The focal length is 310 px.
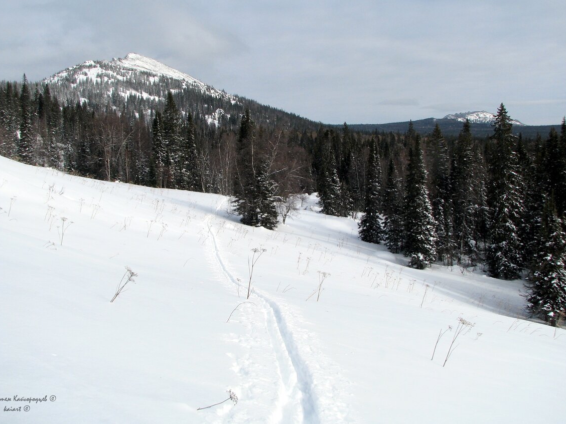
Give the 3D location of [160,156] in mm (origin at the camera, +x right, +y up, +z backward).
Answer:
(-18173, 8292, -45407)

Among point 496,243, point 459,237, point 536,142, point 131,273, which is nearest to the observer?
point 131,273

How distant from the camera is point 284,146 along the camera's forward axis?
26.4 m

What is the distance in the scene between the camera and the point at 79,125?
59.9 meters

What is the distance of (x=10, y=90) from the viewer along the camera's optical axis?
6961 centimetres

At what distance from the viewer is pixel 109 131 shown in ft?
120

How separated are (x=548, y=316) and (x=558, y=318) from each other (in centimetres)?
49

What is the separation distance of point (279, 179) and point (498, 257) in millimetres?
21704

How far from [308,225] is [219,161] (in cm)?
2271

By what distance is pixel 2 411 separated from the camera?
1396 mm

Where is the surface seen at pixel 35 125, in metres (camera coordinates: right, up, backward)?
(-41.96, 14.67, -51.76)

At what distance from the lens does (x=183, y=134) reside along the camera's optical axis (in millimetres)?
53819

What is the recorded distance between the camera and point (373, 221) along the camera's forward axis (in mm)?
37176

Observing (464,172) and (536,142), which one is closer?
(464,172)

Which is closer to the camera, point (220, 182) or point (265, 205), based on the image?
point (265, 205)

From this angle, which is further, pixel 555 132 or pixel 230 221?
pixel 555 132

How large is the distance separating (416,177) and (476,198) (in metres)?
8.47

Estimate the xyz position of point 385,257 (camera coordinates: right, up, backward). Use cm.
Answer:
(963, -428, -2921)

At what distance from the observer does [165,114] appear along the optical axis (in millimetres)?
45632

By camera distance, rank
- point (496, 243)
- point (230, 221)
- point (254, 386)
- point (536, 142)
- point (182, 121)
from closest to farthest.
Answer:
point (254, 386), point (230, 221), point (496, 243), point (536, 142), point (182, 121)

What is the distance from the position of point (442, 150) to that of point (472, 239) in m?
12.0

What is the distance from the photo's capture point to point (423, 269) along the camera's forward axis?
27930mm

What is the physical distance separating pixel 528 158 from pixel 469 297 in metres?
26.4
